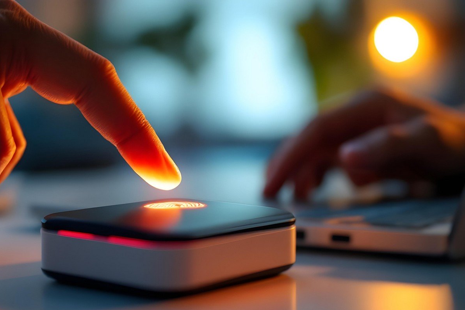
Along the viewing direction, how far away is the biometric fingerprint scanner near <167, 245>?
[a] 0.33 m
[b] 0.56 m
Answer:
[a]
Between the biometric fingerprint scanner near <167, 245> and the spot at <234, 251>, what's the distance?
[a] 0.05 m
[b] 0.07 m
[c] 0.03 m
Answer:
[c]
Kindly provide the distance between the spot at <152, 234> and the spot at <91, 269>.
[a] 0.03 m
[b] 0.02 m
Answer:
[a]
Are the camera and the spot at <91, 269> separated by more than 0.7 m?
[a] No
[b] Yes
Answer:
[a]
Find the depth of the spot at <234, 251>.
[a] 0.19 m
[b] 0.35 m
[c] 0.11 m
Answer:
[b]
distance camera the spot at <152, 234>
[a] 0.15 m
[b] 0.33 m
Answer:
[b]
